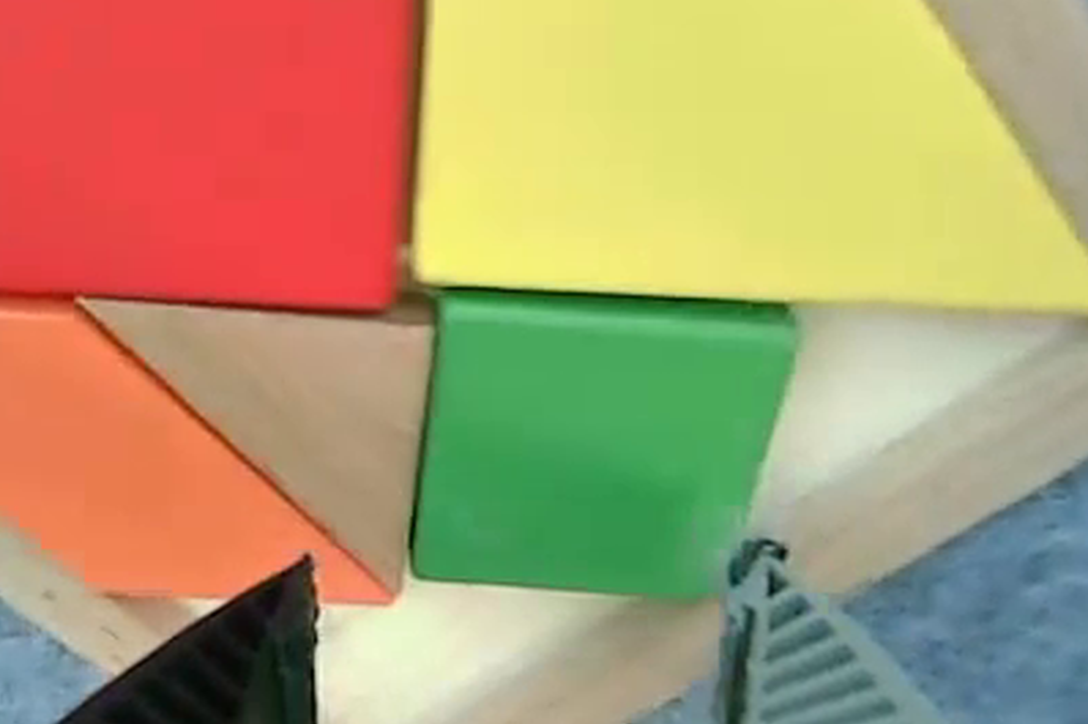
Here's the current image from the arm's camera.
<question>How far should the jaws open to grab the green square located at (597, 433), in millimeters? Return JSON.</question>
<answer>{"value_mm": 35}</answer>
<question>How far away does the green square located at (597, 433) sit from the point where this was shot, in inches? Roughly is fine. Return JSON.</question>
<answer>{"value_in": 5}</answer>
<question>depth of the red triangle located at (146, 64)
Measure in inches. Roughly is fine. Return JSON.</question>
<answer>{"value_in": 4}</answer>
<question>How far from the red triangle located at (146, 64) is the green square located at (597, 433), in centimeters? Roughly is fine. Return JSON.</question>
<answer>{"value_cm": 6}</answer>
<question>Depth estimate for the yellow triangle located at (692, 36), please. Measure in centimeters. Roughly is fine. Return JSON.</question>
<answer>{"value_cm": 11}</answer>
